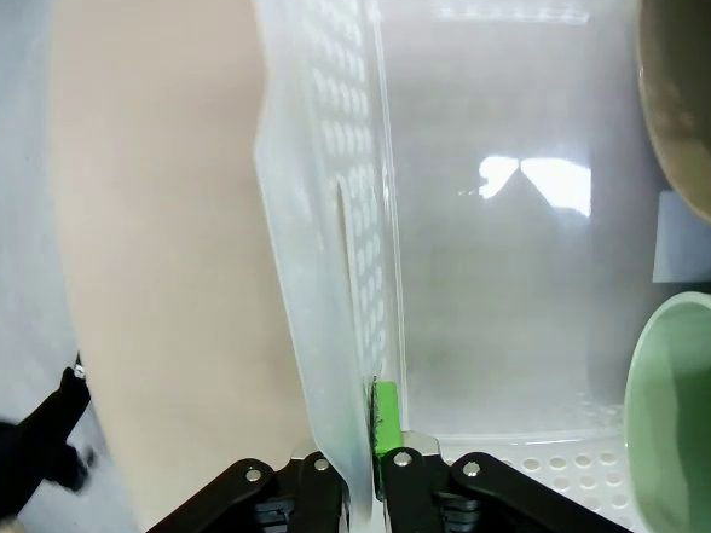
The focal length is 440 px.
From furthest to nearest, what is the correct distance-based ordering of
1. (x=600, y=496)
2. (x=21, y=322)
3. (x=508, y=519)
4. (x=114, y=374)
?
(x=21, y=322) → (x=114, y=374) → (x=600, y=496) → (x=508, y=519)

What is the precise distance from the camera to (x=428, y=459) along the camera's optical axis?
0.10m

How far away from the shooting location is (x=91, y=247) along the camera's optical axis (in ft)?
0.64

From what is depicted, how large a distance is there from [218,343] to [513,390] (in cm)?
13.7

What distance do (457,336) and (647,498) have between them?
4.32 inches

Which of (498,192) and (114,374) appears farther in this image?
(114,374)

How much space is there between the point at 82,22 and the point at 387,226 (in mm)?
183

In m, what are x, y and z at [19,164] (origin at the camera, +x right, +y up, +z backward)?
(-1.175, 0.367, -1.189)

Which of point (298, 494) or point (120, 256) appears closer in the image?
point (298, 494)

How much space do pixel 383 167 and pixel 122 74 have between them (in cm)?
12.7

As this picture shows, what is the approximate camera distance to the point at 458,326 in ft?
0.61

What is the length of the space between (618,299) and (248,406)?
17.5 cm

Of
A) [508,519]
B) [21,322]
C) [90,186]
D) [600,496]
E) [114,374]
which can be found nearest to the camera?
[508,519]

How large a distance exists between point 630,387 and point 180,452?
23.1 cm

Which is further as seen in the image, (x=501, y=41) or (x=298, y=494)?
(x=501, y=41)

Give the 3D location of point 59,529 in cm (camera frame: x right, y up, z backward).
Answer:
(-190.5, -167.9, -197.6)

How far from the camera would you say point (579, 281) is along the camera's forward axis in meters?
0.17

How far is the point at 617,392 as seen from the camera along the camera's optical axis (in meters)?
0.17

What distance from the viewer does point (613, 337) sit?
16.5cm

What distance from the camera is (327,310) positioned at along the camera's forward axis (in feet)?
0.32

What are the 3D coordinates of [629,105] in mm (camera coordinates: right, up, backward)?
(106, 63, -139)

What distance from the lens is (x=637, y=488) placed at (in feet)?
0.44

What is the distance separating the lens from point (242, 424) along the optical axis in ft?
0.67
